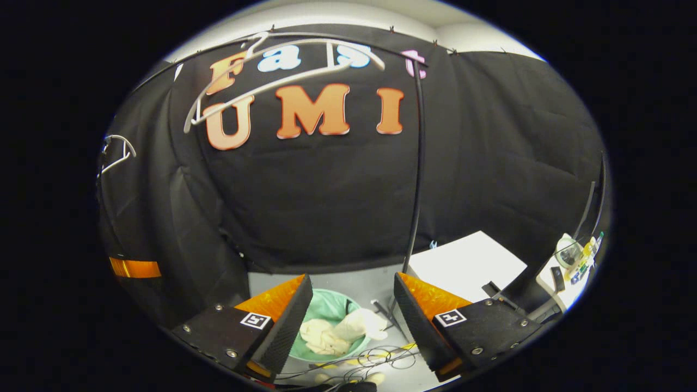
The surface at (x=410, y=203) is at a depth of 1.10 metres.
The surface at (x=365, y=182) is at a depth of 0.97 metres.
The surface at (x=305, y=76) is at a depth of 0.65 metres.
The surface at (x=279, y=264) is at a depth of 1.12 metres.
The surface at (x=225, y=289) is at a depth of 0.89 metres.
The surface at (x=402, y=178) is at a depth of 1.01 metres.
